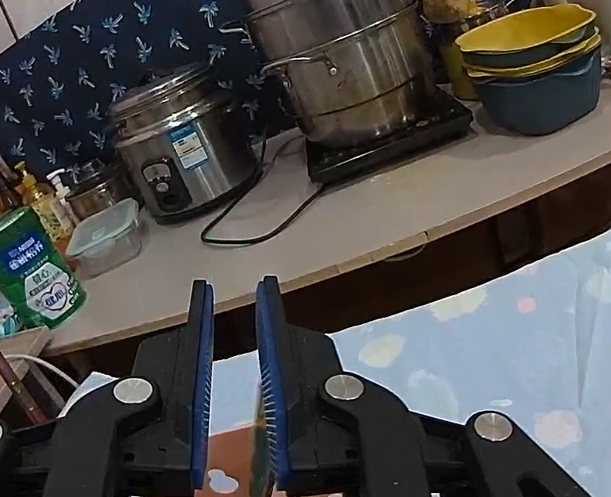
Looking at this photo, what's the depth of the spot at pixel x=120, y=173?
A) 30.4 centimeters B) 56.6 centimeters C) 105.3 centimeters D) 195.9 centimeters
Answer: C)
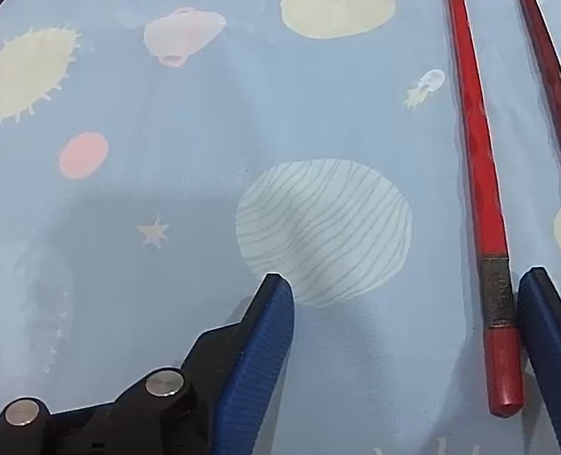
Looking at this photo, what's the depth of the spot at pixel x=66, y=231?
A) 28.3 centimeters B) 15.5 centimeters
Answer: B)
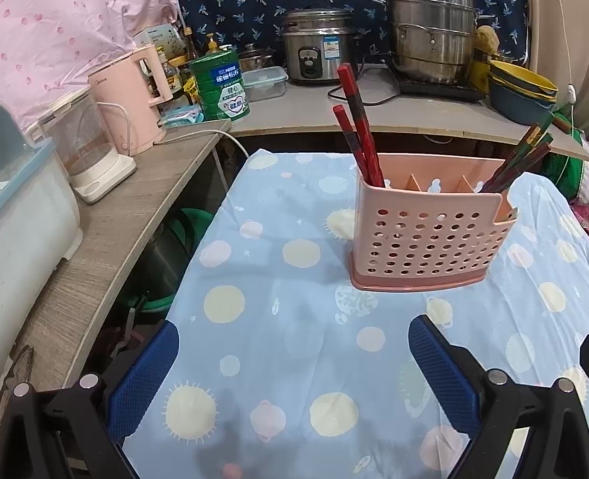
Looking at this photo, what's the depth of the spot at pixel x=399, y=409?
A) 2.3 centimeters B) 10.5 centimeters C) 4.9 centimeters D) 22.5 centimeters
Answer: D)
